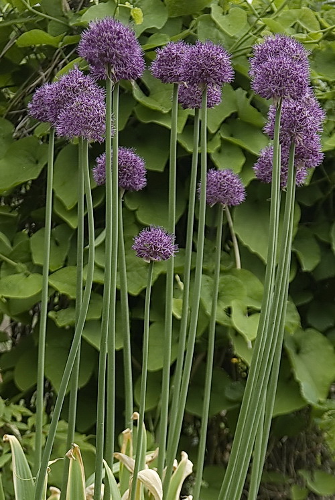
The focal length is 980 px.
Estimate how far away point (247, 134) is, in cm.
212.3
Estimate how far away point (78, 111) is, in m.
1.348
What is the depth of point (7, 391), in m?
2.269
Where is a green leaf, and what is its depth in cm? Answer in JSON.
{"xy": [259, 221], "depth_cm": 210.7}
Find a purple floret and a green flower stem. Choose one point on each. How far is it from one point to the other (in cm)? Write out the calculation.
Purple floret: pixel (112, 50), depth ≈ 131.9 cm
Green flower stem: pixel (168, 284), depth ≈ 148.8 cm
Difference across the image ≈ 33.1 cm
Depth difference = 148.8 - 131.9 = 16.9 cm
Total distance = √(difference across the image² + depth difference²) = √(33.1² + 16.9²) = 37.2 cm
